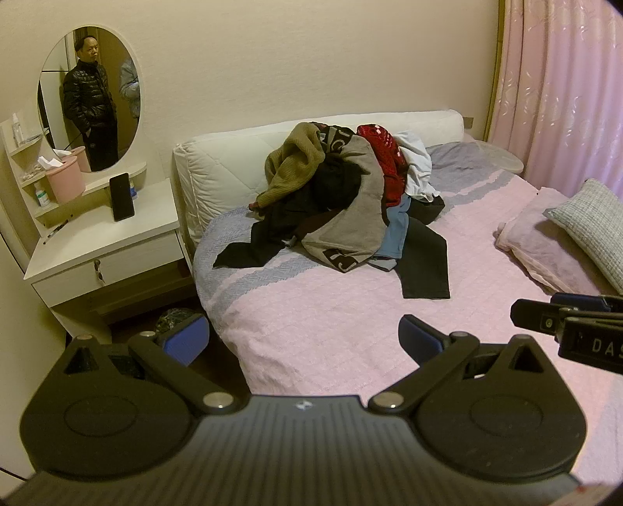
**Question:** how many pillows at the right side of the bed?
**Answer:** two pillows

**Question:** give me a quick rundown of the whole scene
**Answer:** It's a bedroom with a bed along the wall and a messy heap of clothes on it. A small white vanity with an oval mirror stands to the left, and curtains hang on the right. Dark robot hardware fills the bottom of the frame.

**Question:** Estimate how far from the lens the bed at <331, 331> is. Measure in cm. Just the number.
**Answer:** 61.4

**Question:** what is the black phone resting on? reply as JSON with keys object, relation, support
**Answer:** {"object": "black phone", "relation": "on", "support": "white vanity table"}

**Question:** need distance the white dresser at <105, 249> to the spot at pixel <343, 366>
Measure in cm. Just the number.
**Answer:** 73.7

